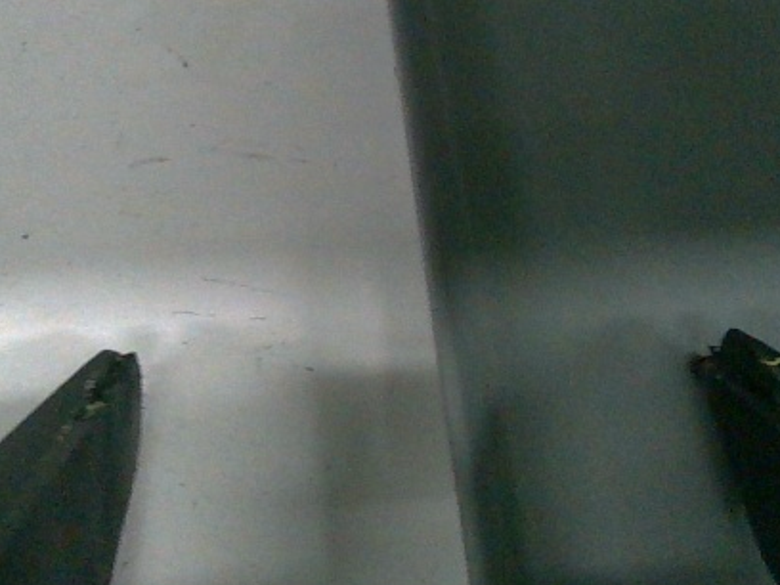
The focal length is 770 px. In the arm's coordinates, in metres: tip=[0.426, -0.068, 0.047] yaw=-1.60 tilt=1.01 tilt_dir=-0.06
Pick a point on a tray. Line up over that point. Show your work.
Tray: at (677, 106)
Spot straight below the gripper: (406, 384)
Offset right in the image ≈ 0.048 m
Offset up in the image ≈ 0.044 m
Image right, in the arm's axes = (cos(yaw), sin(yaw)) = (cos(-1.60), sin(-1.60)) = (-0.029, -1.000)
Image up, in the arm's axes = (-sin(yaw), cos(yaw)) = (1.000, -0.029)
Move = offset right * image right + offset up * image up = 0.048 * (-0.029, -1.000) + 0.044 * (1.000, -0.029) = (0.043, -0.049) m
New position = tip + move = (0.426, -0.068) + (0.043, -0.049) = (0.469, -0.117) m
Length of the move = sqrt(0.043^2 + (-0.049)^2) = 0.065 m
Lined up already (within 0.02 m)? 0.065 >= 0.02, so no
